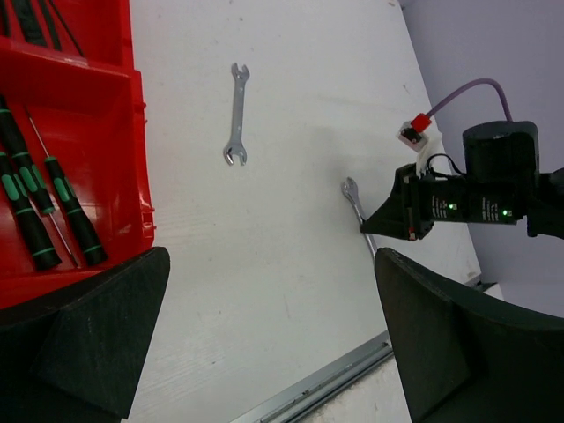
Are my fingertips within 9 centimeters of the green-handled screwdriver at (83, 229)? Answer in JSON.
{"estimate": false}
What's the straight-line gap from fingertip to the red tray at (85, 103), in centimetres? Answer in JSON.
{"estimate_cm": 24.4}
How much left-right adjustment before the fingers are lined up with the small wrench at (233, 149), in centimetres? Answer in JSON. Use signs: + is right.
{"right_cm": -5.5}
Still short of the small wrench at (233, 149) after the jaws advance 12 centimeters straight ahead? Answer in JSON.
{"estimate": true}
